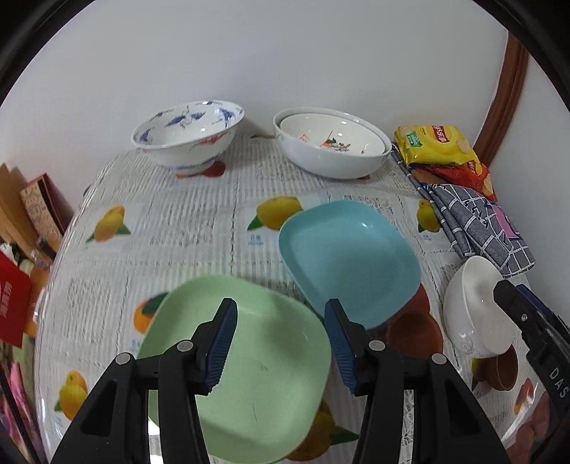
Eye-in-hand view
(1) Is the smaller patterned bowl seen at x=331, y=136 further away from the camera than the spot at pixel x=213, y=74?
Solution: yes
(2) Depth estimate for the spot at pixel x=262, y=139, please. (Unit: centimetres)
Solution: 38.7 centimetres
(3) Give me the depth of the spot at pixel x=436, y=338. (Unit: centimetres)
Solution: 16.2 centimetres
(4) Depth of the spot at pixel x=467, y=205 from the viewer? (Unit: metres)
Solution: 0.276 metres
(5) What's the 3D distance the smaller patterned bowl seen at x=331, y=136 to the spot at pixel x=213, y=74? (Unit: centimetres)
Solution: 25.6 centimetres
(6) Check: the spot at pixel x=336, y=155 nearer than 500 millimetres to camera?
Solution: yes
